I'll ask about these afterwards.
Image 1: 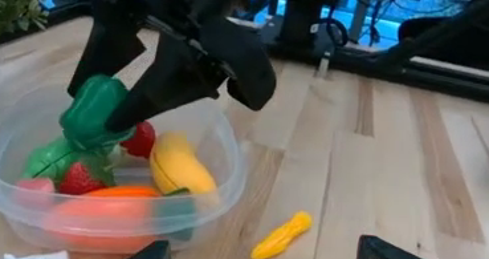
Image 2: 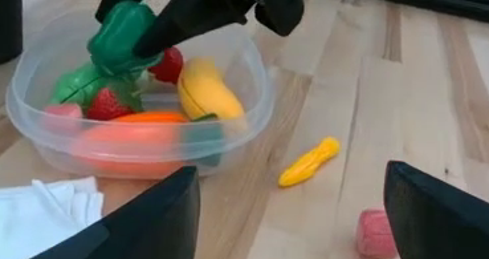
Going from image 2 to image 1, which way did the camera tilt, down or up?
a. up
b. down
a
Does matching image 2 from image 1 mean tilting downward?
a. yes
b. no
a
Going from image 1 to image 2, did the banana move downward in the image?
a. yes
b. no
b
